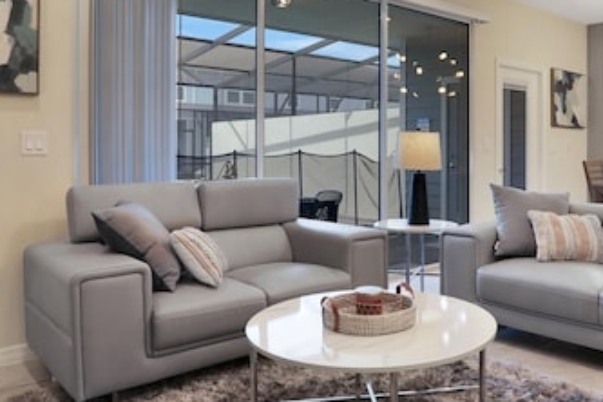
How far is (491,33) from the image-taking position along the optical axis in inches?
218

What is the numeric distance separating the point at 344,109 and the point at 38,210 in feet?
8.04

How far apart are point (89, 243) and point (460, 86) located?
152 inches

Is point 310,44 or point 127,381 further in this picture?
point 310,44

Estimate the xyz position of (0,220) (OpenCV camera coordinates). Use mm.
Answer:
(-1524, 82, 3144)

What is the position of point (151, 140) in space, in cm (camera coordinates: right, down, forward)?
(-88, -38, 349)

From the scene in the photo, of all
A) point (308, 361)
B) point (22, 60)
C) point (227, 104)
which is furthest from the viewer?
point (227, 104)

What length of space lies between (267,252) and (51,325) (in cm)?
120

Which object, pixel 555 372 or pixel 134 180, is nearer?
pixel 555 372

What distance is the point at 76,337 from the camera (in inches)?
94.6

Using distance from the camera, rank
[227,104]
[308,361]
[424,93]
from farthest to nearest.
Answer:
[424,93], [227,104], [308,361]

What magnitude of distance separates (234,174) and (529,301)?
2.19 m

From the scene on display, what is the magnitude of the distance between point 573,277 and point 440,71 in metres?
3.10

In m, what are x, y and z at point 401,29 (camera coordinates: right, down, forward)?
(0.93, -1.59, 4.98)

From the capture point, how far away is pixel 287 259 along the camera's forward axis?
353 centimetres

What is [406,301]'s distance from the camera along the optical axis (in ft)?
7.02

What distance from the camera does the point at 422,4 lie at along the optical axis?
16.0 ft

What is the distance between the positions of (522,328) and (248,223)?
5.58 ft

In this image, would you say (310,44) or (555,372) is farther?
(310,44)

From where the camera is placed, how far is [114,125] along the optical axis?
11.0 ft

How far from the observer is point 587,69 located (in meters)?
6.73

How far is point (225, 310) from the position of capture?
2.70 metres

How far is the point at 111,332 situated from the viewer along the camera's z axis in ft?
8.05
